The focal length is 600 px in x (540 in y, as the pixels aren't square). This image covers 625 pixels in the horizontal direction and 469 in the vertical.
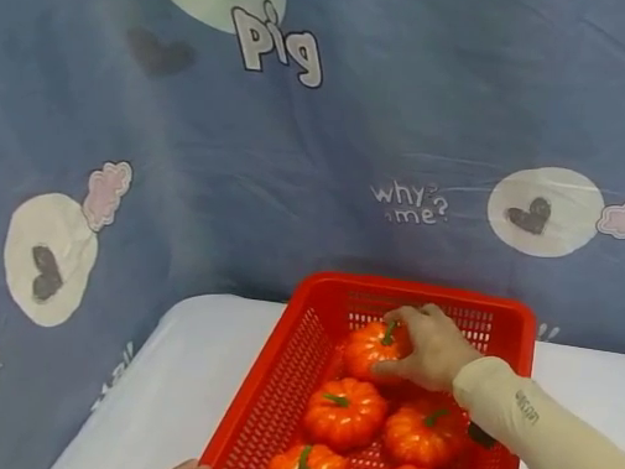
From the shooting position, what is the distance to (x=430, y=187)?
0.641 metres

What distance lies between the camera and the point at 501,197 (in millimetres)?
620

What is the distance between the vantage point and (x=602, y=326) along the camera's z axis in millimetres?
709

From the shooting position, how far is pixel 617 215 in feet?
1.950

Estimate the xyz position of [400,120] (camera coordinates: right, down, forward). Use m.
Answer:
(0.084, -0.125, 0.611)

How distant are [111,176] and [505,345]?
0.439 meters

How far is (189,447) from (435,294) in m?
0.311

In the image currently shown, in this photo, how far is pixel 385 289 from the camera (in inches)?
26.72

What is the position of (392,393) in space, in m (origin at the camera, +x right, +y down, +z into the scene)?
(0.078, 0.187, 0.635)

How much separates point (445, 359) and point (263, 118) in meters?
0.340

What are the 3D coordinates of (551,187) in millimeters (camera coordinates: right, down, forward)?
(237, -59, 590)

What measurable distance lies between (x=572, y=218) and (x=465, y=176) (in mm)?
126

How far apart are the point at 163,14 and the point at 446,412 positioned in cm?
48.9

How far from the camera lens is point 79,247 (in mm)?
663

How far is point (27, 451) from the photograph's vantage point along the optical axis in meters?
0.624

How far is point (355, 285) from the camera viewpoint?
2.260ft

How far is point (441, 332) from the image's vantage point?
57.2 centimetres
